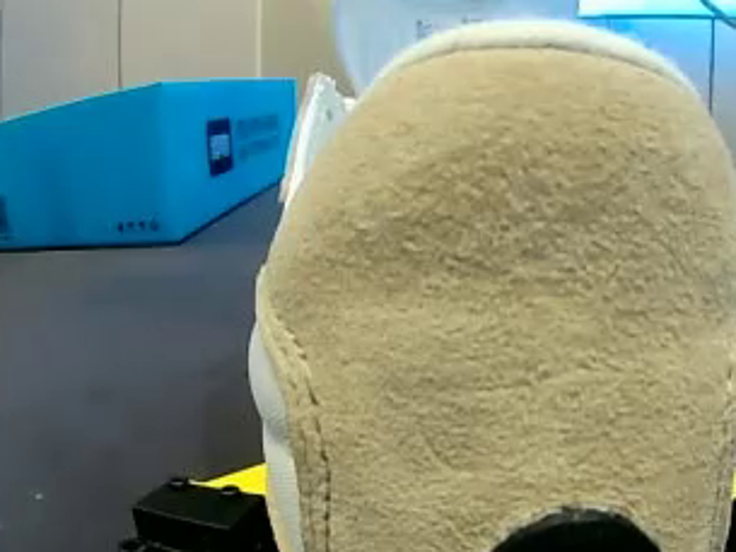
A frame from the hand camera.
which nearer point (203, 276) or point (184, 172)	point (203, 276)
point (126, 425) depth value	192mm
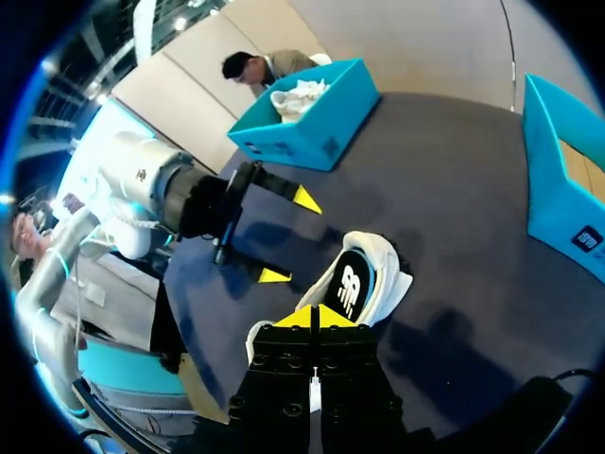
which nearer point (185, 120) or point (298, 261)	point (298, 261)
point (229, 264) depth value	233mm
